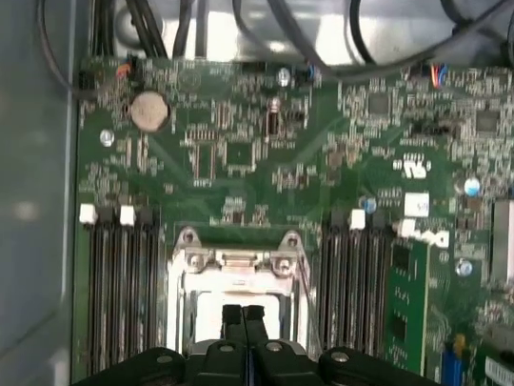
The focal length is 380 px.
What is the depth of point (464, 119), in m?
0.201
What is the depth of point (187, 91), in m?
0.204
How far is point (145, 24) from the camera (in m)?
0.215
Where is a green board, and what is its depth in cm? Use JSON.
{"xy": [229, 170], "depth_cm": 20.4}
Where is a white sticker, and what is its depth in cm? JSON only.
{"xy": [416, 201], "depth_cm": 20.1}
